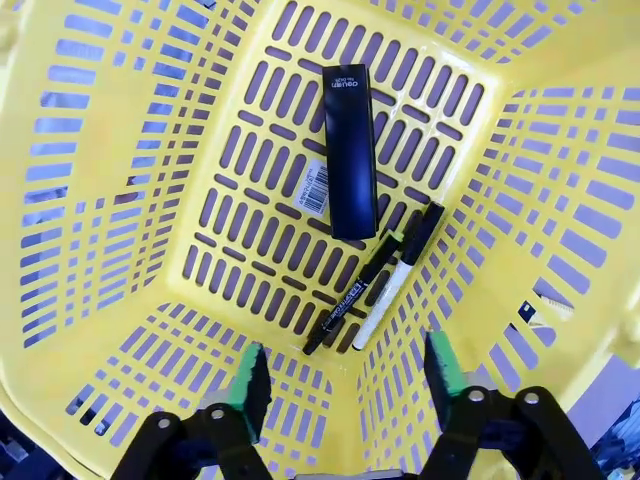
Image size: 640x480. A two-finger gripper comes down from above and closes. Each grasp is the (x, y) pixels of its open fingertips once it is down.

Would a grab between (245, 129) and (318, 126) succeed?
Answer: No

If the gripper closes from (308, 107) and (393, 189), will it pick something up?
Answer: Yes

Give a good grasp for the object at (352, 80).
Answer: [[313, 149], [389, 146]]

